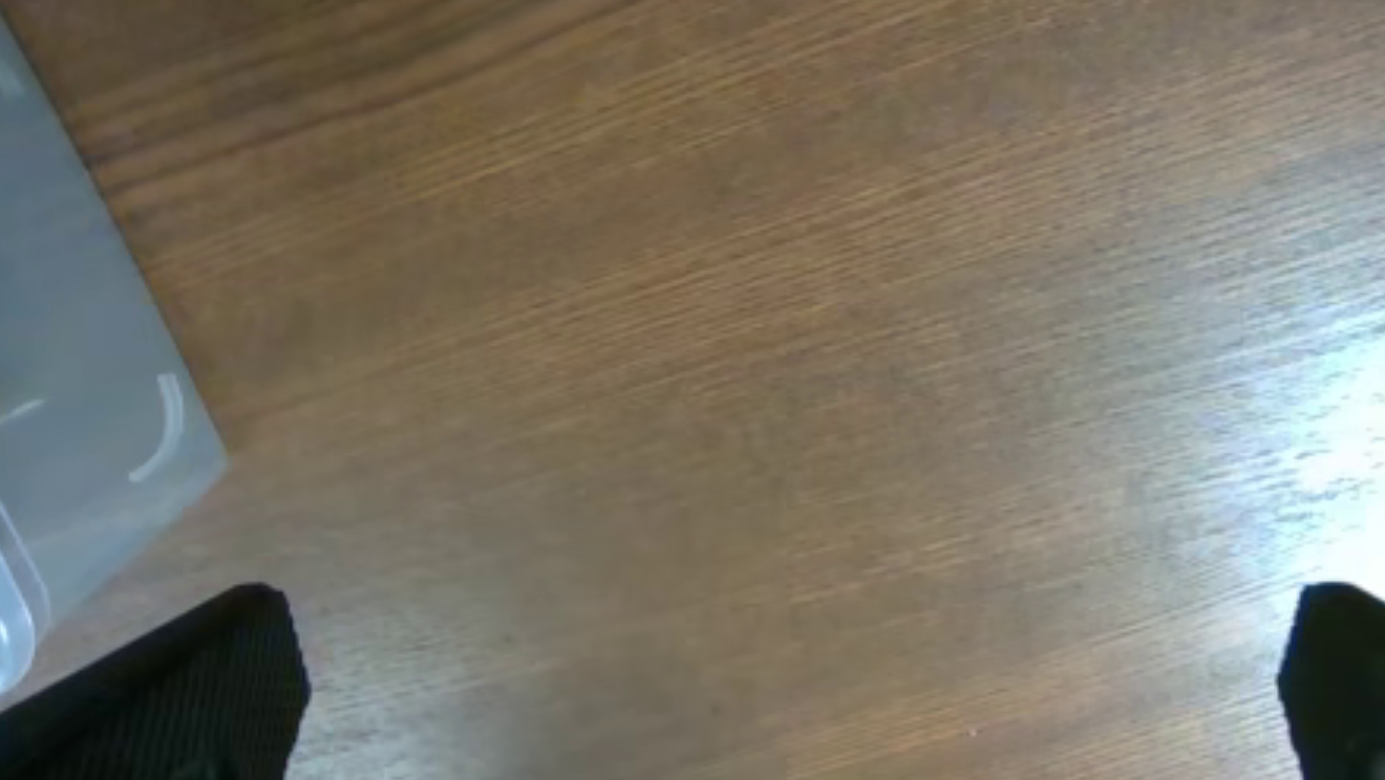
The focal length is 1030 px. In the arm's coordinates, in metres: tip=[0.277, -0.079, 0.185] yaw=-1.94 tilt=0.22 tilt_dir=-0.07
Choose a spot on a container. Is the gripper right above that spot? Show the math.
Container: at (14, 454)
Spot straight below the gripper: (829, 237)
Offset right in the image ≈ -0.188 m
Offset up in the image ≈ -0.041 m
Image right, in the arm's axes = (cos(yaw), sin(yaw)) = (cos(-1.94), sin(-1.94)) = (-0.361, -0.933)
Image up, in the arm's axes = (-sin(yaw), cos(yaw)) = (0.933, -0.361)
Move = offset right * image right + offset up * image up = -0.188 * (-0.361, -0.933) + (-0.041) * (0.933, -0.361) = (0.030, 0.190) m
Goal = tip + move = (0.277, -0.079) + (0.030, 0.190) = (0.307, 0.111) m
Distance to move = sqrt(0.030^2 + 0.190^2) = 0.192 m
Lined up (within 0.02 m)? 0.192 >= 0.02, so no
